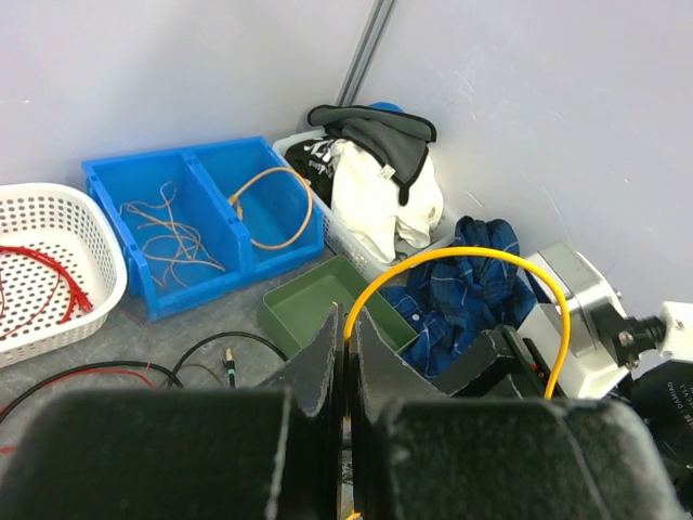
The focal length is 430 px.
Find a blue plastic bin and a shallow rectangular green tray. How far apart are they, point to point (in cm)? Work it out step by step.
Blue plastic bin: at (203, 173), depth ≈ 67.6 cm
Shallow rectangular green tray: at (295, 309), depth ≈ 71.6 cm
Gap in the image plane ≈ 26.2 cm
Depth gap = 71.6 − 67.6 = 4.0 cm
Distance = √(gap in the image plane² + depth gap²) = √(26.2² + 4.0²) = 26.5 cm
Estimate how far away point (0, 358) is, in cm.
47.7
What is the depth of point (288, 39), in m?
0.722
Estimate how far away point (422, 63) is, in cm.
79.9
